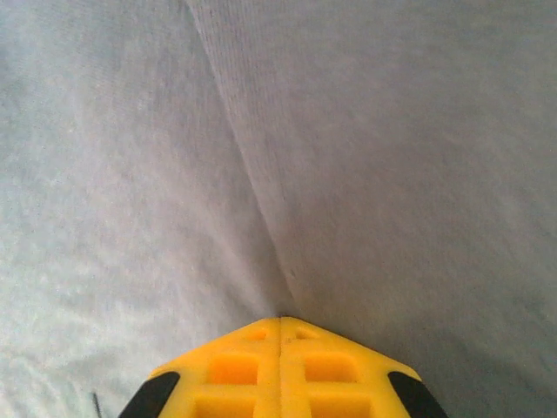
how far is the t-shirt at 365,157 from the point at 265,211 in real life
a. 9 millimetres
b. 30 millimetres
c. 16 millimetres
d. 5 millimetres
Answer: b
The t-shirt at 365,157 further away than the point at 153,229?
a. Yes
b. No
Answer: b
How far is the point at 265,211 from me, looking through this camera?
a. 49 millimetres
b. 89 millimetres
c. 27 millimetres
Answer: b
Taking 120 millimetres as the threshold, is the point at 238,28 beyond it from the camera?
a. No
b. Yes
Answer: a
What distance separates the point at 14,54 from the camera?
a. 59 millimetres
b. 99 millimetres
Answer: b
What's the as-the-crow-flies distance from the point at 14,54 to the point at 238,28?
a. 129 millimetres
b. 74 millimetres
c. 225 millimetres
d. 391 millimetres
Answer: b
